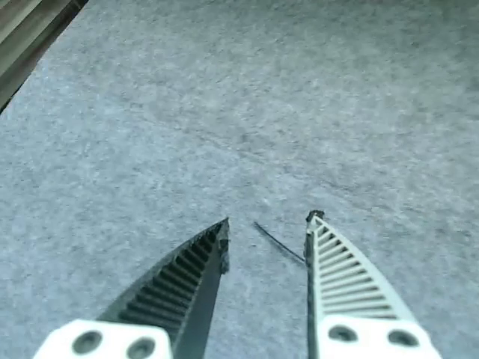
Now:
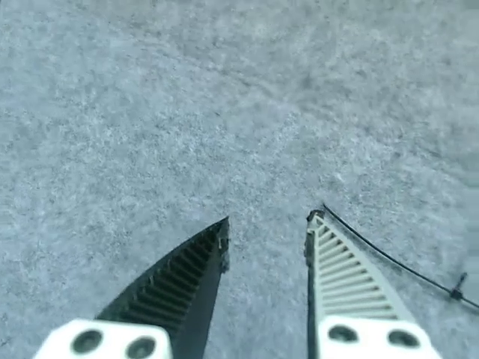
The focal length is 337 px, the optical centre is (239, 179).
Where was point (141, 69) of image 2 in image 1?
[126, 129]
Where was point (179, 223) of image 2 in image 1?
[145, 241]
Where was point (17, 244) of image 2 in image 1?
[9, 264]
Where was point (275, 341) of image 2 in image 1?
[214, 332]
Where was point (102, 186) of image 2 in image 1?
[86, 215]
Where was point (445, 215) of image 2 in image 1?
[337, 226]
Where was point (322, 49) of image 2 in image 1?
[254, 116]
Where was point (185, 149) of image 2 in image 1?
[154, 185]
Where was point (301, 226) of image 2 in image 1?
[237, 239]
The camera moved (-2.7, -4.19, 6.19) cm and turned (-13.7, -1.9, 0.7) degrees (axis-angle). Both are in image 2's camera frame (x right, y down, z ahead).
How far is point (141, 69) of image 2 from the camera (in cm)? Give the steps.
Match in image 1: (126, 129)
Lens distortion: small
With the camera's turn undone = (126, 129) rotated by (13.7, 1.9, -0.7) degrees = (130, 44)
Disparity in y = 44 - 69 = -25 px
Pixels from centre = 44 - 179 = -135 px
Depth = (focal length · move down - pixels from centre · move ahead) / disparity = (337 · (-4.19) - (-135) · 6.19) / (-25) = (-1412.03 - (-835.65)) / (-25) = -576.38 / (-25) = 23.1 cm
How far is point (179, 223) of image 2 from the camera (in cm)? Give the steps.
Match in image 1: (145, 241)
Lens distortion: small
With the camera's turn undone = (145, 241) rotated by (13.7, 1.9, -0.7) degrees = (159, 161)
Disparity in y = 161 - 223 = -62 px
Pixels from centre = 161 - 179 = -18 px
Depth = (focal length · move down - pixels from centre · move ahead) / disparity = (337 · (-4.19) - (-18) · 6.19) / (-62) = (-1412.03 - (-111.42)) / (-62) = -1300.61 / (-62) = 21.0 cm
